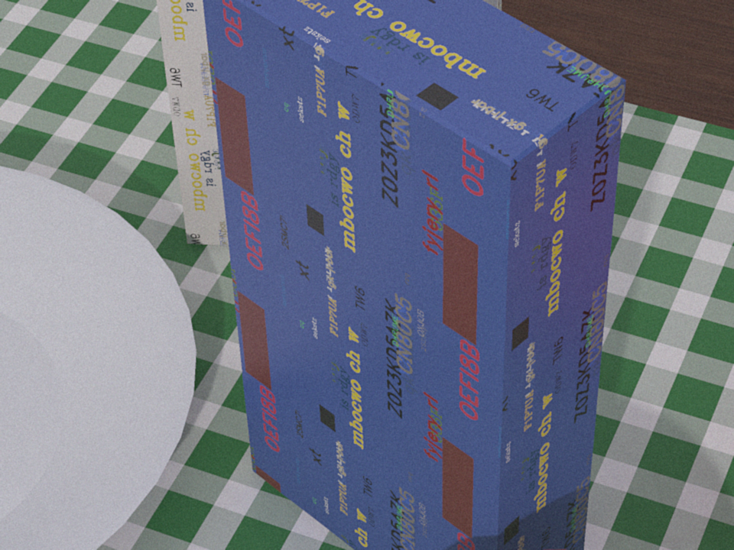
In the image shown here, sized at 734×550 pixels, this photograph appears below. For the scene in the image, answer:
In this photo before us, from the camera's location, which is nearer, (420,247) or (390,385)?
(420,247)

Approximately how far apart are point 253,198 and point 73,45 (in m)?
0.247

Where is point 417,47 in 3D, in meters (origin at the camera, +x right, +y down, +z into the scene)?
(0.011, -0.048, 0.423)

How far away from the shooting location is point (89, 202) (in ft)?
2.019

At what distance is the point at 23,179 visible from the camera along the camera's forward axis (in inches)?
24.55

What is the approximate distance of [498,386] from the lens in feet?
1.465

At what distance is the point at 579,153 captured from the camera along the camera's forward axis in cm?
41.6

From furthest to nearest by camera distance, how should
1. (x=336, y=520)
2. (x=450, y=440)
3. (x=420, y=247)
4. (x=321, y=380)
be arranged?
(x=336, y=520) > (x=321, y=380) > (x=450, y=440) > (x=420, y=247)

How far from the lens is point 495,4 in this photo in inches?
21.82

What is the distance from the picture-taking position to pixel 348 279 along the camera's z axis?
469mm

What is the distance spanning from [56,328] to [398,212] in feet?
0.643

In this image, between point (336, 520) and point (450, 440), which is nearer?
point (450, 440)

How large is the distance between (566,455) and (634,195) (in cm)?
17.3

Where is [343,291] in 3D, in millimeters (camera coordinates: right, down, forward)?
(-6, 4, 473)

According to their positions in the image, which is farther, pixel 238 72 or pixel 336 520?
pixel 336 520

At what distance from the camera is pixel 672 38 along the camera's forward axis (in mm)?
1835

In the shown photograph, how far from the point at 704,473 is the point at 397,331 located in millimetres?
141

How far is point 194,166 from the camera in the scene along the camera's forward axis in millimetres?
609

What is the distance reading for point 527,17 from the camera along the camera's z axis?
186.2 centimetres

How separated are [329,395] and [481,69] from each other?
4.81 inches

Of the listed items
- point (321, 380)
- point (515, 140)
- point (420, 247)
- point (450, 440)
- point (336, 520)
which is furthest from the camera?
point (336, 520)

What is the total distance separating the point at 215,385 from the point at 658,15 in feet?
4.378

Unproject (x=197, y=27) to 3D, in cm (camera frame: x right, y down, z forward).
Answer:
(-4.9, -7.1, 57.0)
